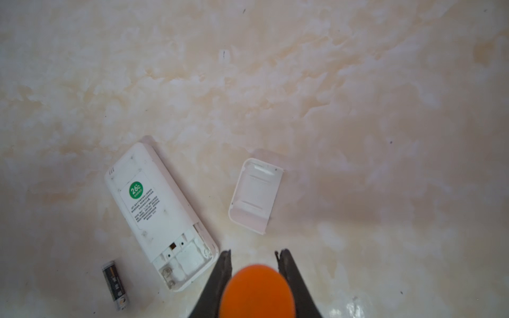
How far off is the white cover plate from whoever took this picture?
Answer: 6.2 inches
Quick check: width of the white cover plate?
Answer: 1.5 inches
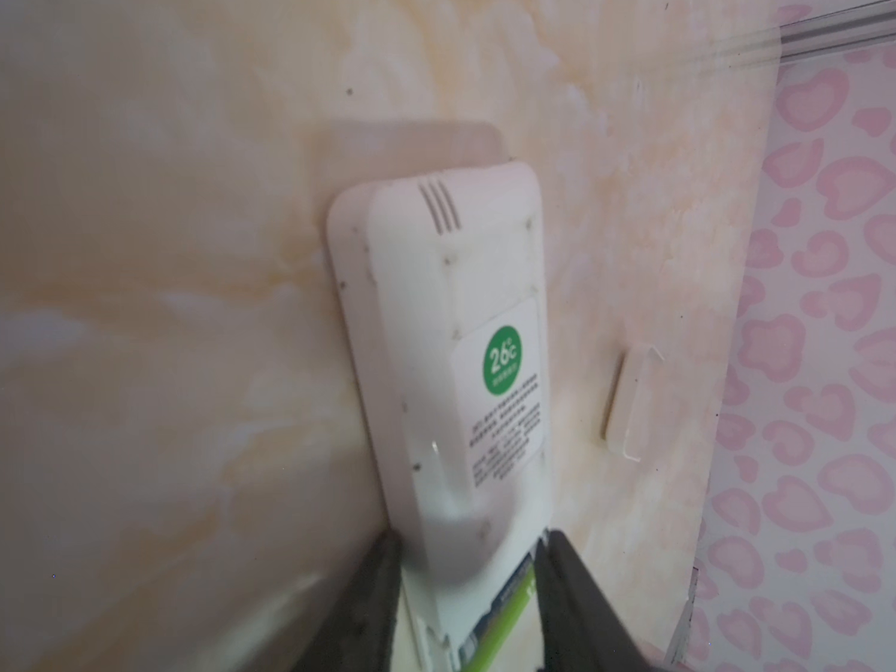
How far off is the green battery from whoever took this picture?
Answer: 4.5 inches
